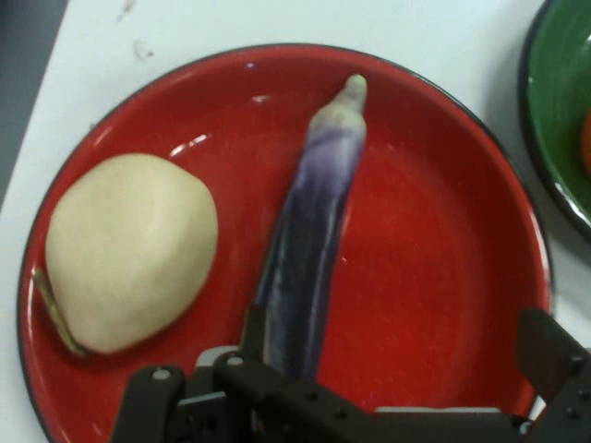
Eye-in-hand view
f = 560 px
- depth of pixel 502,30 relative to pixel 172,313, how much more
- Around 0.078 m.
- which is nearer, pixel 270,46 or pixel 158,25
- Pixel 270,46.
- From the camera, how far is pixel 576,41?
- Around 0.305 m.
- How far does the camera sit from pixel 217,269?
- Around 0.292 m.
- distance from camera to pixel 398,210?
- Around 0.291 m.
